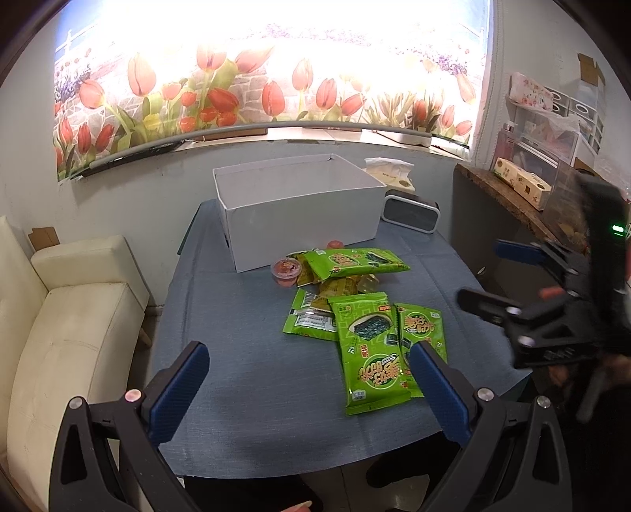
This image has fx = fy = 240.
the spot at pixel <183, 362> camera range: 8.4 cm
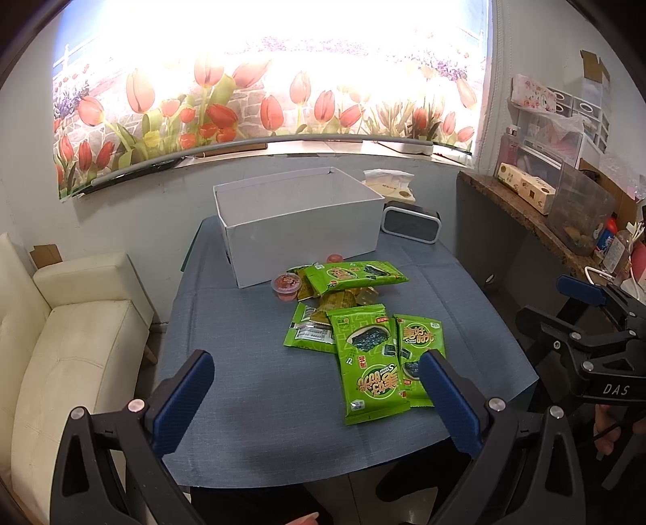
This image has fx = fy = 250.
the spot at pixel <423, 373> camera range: 10.4 cm
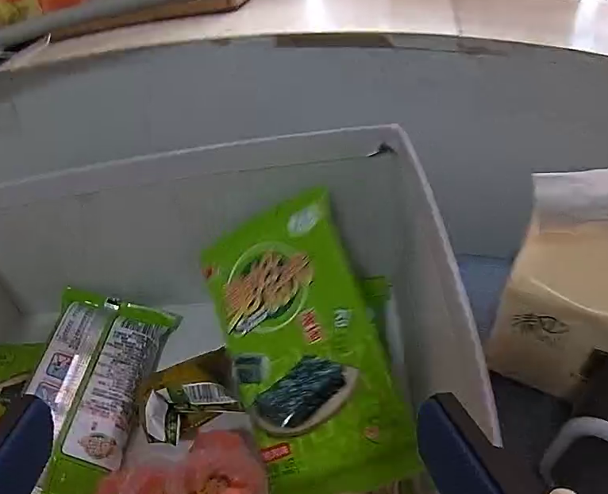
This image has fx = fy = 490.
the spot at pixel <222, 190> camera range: 26.2 cm
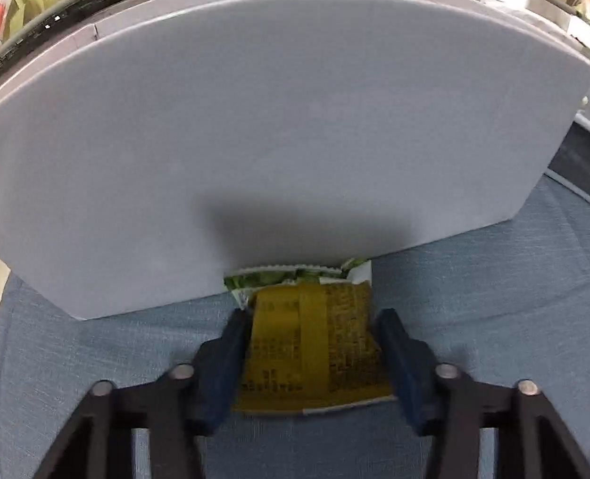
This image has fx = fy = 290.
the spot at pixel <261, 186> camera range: 8.7 cm
